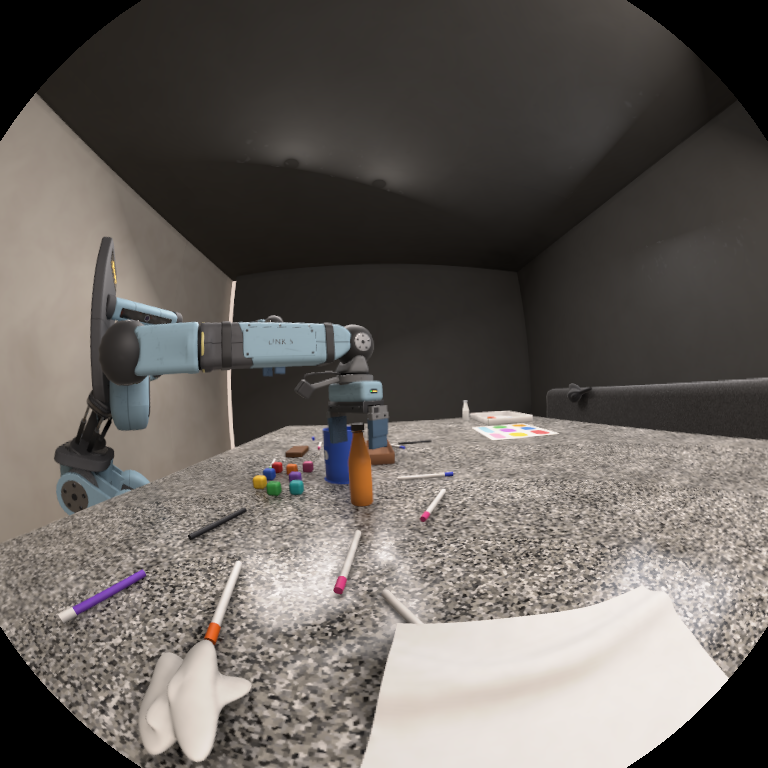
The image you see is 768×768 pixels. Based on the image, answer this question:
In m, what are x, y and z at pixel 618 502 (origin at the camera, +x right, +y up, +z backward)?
(0.413, -0.209, -0.324)

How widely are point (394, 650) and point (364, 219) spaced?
2.745 metres

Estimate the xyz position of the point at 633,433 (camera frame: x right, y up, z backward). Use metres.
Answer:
(0.997, -0.198, -0.759)

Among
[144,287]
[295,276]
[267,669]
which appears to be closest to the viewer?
[267,669]

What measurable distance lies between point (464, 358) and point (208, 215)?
319.2 centimetres

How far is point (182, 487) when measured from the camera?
512 millimetres

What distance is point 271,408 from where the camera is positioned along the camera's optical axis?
307.6 centimetres

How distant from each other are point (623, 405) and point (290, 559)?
232.4 cm

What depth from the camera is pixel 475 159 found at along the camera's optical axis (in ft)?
4.655

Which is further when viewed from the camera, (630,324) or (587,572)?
(630,324)

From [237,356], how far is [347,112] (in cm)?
168.4

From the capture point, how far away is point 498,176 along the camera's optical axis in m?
1.568

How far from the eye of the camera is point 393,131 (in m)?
1.203

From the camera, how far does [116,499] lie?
35.4 cm

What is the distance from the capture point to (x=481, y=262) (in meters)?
3.158

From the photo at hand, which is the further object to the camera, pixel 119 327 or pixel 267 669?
pixel 119 327

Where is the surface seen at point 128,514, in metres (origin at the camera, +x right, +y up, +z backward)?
(-0.484, -0.247, -0.313)

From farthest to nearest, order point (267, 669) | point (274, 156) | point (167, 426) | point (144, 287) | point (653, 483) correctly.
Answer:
point (167, 426), point (144, 287), point (274, 156), point (653, 483), point (267, 669)

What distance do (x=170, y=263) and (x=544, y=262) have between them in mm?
4049

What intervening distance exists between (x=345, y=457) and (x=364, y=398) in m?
0.241

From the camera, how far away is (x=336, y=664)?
5.20 inches

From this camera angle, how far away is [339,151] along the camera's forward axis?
4.466 ft

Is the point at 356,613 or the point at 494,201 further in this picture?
the point at 494,201
